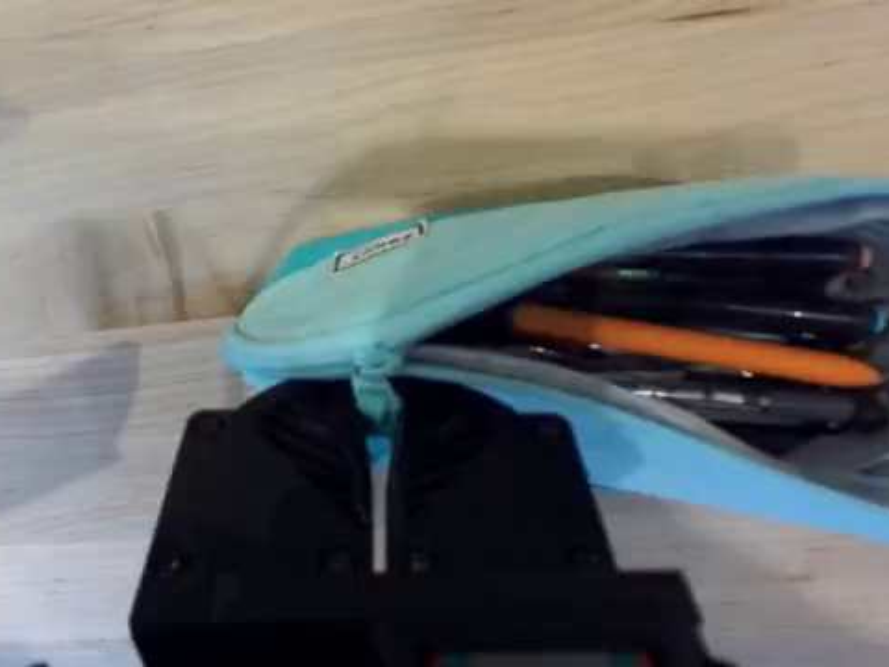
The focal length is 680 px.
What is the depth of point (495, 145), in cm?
25.5
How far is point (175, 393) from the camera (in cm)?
28.2
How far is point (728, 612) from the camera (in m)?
0.263
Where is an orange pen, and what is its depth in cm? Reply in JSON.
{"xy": [634, 336], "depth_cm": 21.8}
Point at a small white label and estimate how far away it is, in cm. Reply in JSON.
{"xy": [391, 241], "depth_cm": 21.8}
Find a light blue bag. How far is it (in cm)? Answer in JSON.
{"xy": [371, 288], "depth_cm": 20.3}
